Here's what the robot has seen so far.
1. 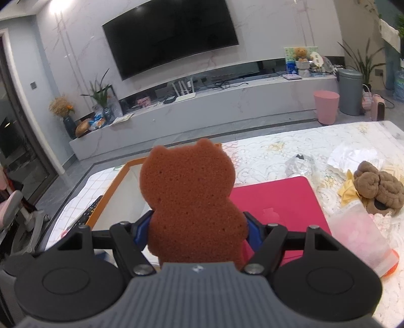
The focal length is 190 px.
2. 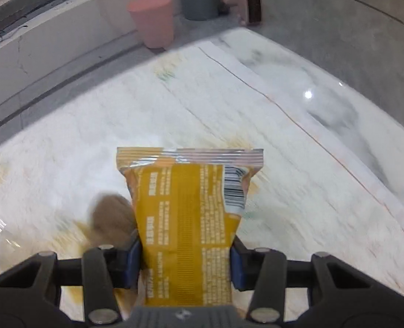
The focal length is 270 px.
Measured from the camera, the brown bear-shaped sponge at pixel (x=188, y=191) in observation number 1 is 0.1 m away.
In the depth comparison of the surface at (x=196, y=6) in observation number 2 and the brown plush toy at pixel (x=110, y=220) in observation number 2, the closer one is the brown plush toy at pixel (x=110, y=220) in observation number 2.
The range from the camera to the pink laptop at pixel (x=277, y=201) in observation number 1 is 0.2 m.
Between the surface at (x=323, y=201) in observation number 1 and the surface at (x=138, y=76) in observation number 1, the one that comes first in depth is the surface at (x=323, y=201) in observation number 1.
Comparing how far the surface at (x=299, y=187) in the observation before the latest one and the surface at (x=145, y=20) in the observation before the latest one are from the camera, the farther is the surface at (x=145, y=20) in the observation before the latest one.
